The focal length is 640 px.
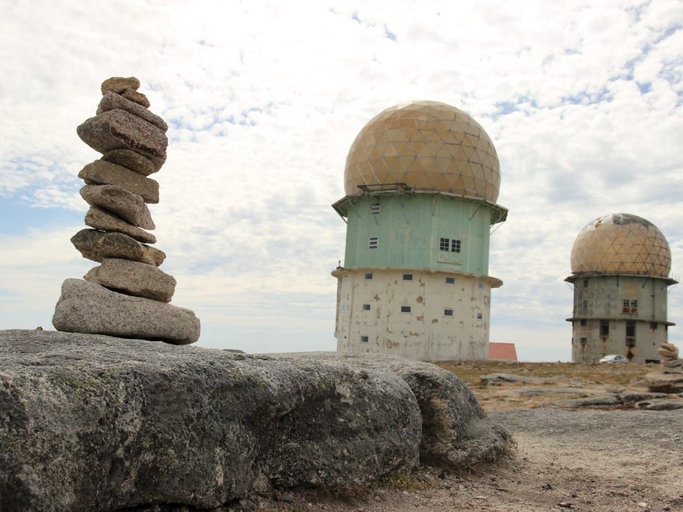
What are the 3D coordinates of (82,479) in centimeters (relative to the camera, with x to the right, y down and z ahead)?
(-175, 151, 431)

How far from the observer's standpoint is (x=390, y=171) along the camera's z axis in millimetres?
33465

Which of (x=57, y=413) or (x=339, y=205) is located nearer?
(x=57, y=413)

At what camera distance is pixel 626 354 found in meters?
48.5

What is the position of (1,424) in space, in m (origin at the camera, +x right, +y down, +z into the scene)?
(-2.10, 1.04, 3.94)

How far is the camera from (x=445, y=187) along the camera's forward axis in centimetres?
3321

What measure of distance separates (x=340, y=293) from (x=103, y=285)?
89.4 ft

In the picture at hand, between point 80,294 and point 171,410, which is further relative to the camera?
point 80,294

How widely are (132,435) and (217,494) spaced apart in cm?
100

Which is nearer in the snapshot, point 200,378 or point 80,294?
point 200,378

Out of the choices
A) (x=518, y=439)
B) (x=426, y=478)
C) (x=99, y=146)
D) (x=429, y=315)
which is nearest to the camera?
(x=426, y=478)

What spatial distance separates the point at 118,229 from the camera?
8.91m

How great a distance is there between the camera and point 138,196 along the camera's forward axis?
918 centimetres

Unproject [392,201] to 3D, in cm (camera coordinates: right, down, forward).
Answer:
(268, -288, 3375)

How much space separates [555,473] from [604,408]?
8.66 metres

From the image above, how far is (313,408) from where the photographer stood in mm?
6392

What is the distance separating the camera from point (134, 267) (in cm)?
871

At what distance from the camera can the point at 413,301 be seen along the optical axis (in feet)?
107

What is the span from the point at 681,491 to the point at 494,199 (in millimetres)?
28286

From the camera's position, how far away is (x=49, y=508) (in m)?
4.07

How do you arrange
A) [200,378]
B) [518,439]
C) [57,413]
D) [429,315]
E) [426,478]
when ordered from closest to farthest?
[57,413], [200,378], [426,478], [518,439], [429,315]

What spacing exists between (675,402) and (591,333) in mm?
36452

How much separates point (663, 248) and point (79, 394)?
52363 millimetres
